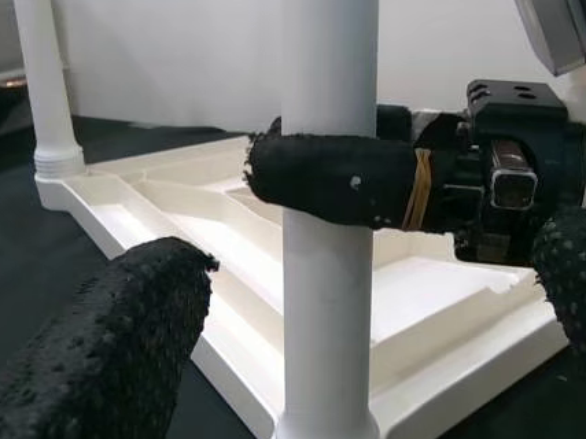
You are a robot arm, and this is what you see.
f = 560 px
How far into the scene is the leg at column 328, row 302, counting from the camera (mm)? -> The z-distance from the camera to the leg at column 328, row 302 is 182 millimeters.
Determine whether point column 89, row 28 is located at a distance greater than 1500 millimeters from the camera. (Y/N) -> N.
Say the depth of point column 353, row 146. Use mm. -> Measured from the camera, point column 353, row 146 is 156 millimeters away.
Of point column 172, row 362 and point column 34, row 251, which is a longer way from the camera? -> As for point column 172, row 362 and point column 34, row 251, the farther away is point column 34, row 251.
I'd like to know the distance between the leg at column 328, row 302 and point column 353, row 146. Use mm. -> In the real scene, the leg at column 328, row 302 and point column 353, row 146 are separated by 54 millimeters, point to point.
